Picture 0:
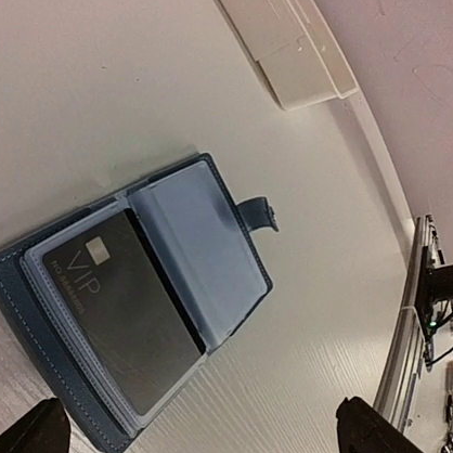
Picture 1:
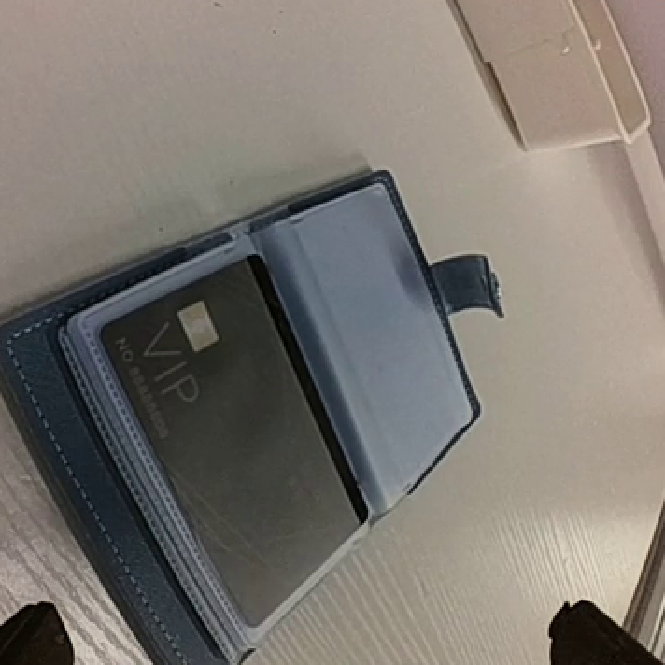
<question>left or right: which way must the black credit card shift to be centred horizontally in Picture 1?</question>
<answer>right</answer>
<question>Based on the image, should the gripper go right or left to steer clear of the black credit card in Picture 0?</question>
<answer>right</answer>
